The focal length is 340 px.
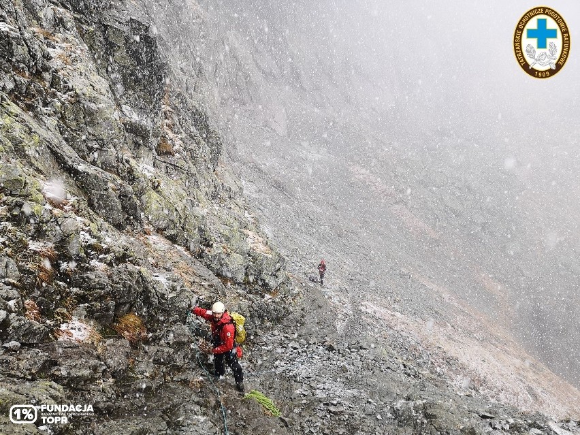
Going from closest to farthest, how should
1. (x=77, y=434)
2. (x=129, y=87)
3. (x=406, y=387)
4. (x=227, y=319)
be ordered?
(x=77, y=434) < (x=227, y=319) < (x=406, y=387) < (x=129, y=87)

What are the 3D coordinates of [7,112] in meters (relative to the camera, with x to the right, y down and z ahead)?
(-5.98, -2.22, 7.18)

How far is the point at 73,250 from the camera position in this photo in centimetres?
692

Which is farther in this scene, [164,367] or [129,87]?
[129,87]

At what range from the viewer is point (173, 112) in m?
16.6

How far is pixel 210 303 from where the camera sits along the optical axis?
9.99m

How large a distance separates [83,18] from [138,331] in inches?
444

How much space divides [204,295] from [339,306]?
10794 millimetres

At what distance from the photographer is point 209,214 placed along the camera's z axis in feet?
46.8

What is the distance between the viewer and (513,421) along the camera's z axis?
364 inches

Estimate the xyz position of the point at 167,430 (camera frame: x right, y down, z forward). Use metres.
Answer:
(-2.08, 3.61, 5.73)

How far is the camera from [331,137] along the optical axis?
5453 centimetres

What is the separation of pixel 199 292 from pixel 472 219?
4688 centimetres

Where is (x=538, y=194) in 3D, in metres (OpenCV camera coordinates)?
(39.32, -3.67, 53.66)

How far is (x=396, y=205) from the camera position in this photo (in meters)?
45.3

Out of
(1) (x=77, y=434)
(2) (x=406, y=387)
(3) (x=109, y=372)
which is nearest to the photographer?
(1) (x=77, y=434)

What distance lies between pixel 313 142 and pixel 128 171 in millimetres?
44467

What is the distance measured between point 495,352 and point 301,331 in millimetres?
19430

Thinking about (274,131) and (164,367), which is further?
(274,131)

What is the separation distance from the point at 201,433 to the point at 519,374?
25.0m

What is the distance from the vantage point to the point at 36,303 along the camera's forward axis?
5.92 meters

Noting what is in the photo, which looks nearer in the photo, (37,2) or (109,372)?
(109,372)

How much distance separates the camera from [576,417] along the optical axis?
2105 centimetres
